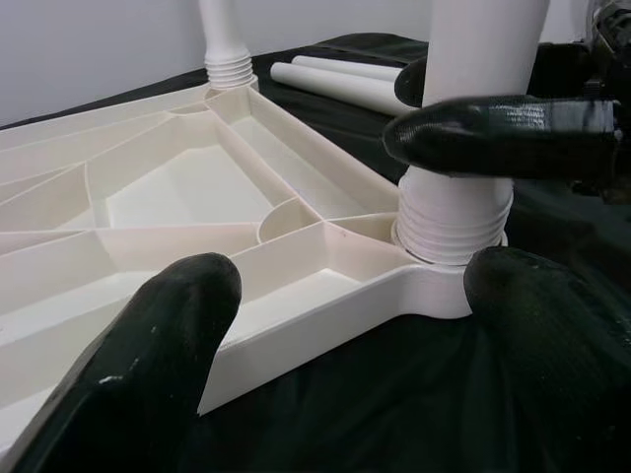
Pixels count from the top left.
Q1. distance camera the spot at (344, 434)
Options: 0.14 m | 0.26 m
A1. 0.14 m

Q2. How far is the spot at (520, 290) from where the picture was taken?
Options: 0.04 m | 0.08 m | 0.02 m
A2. 0.08 m

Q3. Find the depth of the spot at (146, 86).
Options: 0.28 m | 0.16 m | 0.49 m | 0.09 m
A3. 0.49 m

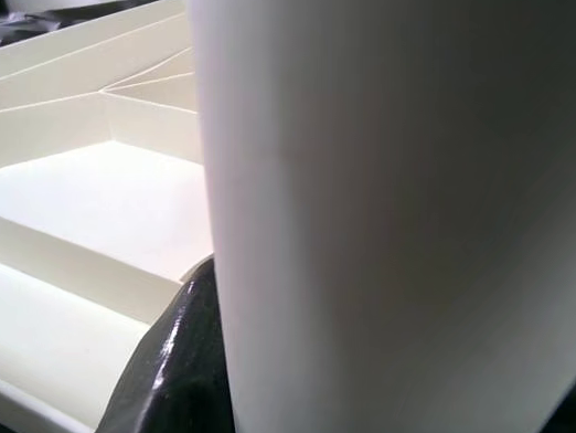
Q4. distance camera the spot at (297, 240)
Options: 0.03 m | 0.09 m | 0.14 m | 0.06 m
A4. 0.06 m

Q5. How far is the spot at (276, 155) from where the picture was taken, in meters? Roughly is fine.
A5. 0.05 m

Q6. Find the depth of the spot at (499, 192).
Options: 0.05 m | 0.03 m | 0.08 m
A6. 0.05 m

